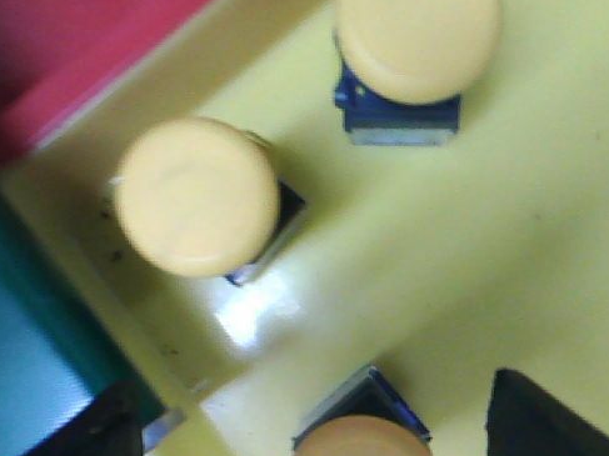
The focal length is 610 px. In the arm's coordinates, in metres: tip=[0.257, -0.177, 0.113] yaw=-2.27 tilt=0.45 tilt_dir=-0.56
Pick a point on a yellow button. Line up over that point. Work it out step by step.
Yellow button: at (196, 191)
Going straight down, the gripper lands at: (343, 369)
Error right in the picture ≈ -0.031 m
Error up in the picture ≈ 0.050 m
Picture right, in the arm's axes = (cos(yaw), sin(yaw)) = (cos(-2.27), sin(-2.27)) = (-0.644, -0.765)
Picture up, in the arm's axes = (-sin(yaw), cos(yaw)) = (0.765, -0.644)
Move = error right × picture right + error up × picture up = -0.031 × (-0.644, -0.765) + 0.050 × (0.765, -0.644) = (0.058, -0.008) m
New position = tip + move = (0.257, -0.177) + (0.058, -0.008) = (0.315, -0.185) m
Length of the move = √(0.058² + (-0.008)²) = 0.059 m
Lined up before the move (within 0.02 m)? 0.059 ≥ 0.02, so no
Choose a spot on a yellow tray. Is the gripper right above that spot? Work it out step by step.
Yellow tray: at (542, 245)
Going straight down, the gripper lands at: (343, 369)
Error right in the picture ≈ 0.069 m
Error up in the picture ≈ 0.042 m
Picture right, in the arm's axes = (cos(yaw), sin(yaw)) = (cos(-2.27), sin(-2.27)) = (-0.644, -0.765)
Picture up, in the arm's axes = (-sin(yaw), cos(yaw)) = (0.765, -0.644)
Move = error right × picture right + error up × picture up = 0.069 × (-0.644, -0.765) + 0.042 × (0.765, -0.644) = (-0.012, -0.080) m
New position = tip + move = (0.257, -0.177) + (-0.012, -0.080) = (0.245, -0.257) m
Length of the move = √((-0.012)² + (-0.080)²) = 0.081 m
Lined up (within 0.02 m)? 0.081 ≥ 0.02, so no
